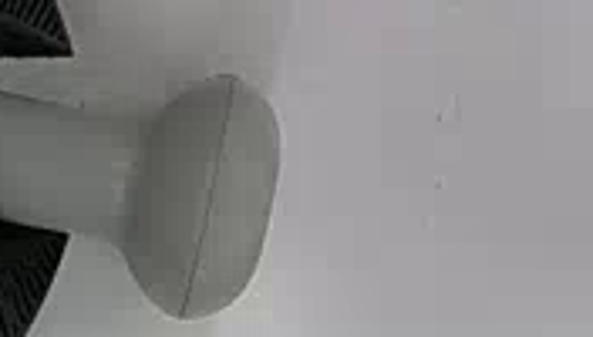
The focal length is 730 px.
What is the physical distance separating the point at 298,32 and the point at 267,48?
0.015 m

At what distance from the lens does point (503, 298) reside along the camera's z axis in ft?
1.191

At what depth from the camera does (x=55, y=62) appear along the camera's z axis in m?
0.220

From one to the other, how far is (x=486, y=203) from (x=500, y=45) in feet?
0.244

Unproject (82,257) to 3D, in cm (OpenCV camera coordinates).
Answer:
(-6.8, 2.8, 23.5)

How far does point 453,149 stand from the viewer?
0.328m

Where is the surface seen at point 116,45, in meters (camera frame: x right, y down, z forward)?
(-0.057, -0.039, 0.232)

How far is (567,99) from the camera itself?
37.3cm

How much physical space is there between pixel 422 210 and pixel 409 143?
0.103 ft

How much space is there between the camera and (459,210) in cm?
33.6

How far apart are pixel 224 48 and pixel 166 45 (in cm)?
2.2

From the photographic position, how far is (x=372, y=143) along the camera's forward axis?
0.300 meters

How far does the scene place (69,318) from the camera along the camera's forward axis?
0.771ft

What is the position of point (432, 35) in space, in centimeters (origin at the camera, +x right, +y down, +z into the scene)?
(5.8, -5.8, 31.2)

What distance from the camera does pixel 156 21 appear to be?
0.238 m

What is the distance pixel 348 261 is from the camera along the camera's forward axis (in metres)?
0.300

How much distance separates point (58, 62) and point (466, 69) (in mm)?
182
